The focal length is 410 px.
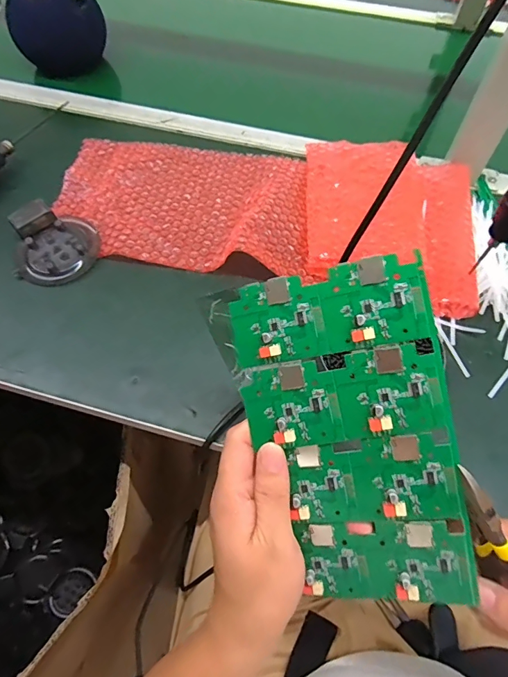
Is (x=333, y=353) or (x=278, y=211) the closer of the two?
(x=333, y=353)

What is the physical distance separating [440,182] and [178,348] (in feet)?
1.189

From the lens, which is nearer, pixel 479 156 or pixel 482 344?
pixel 482 344

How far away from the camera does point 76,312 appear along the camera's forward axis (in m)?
0.431

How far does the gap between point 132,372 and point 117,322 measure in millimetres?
64

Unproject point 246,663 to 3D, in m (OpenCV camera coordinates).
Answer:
(-0.004, 0.193, 0.246)

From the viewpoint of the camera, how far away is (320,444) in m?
0.261

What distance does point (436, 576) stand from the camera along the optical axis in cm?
25.3

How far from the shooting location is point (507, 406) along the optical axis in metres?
0.376

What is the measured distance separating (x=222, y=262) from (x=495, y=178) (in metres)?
0.375

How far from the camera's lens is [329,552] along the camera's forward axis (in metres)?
0.270

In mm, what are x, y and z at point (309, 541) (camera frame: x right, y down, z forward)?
(37, 134, 272)

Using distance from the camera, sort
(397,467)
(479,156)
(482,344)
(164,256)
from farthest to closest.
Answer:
(479,156)
(164,256)
(482,344)
(397,467)

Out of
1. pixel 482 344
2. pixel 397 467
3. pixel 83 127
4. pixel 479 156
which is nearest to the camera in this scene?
pixel 397 467

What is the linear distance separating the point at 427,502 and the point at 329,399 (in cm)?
8.5

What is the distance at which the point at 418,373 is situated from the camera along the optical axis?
0.245 meters

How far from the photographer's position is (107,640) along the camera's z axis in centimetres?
59.1

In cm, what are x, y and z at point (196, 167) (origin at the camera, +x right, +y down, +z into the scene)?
(-7.3, -21.8, 52.6)

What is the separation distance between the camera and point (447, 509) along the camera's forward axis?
0.810 ft

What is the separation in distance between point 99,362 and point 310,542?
248 millimetres

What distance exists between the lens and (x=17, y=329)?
415 mm

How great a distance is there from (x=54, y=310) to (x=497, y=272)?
0.470 metres

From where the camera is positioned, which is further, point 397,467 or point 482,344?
point 482,344
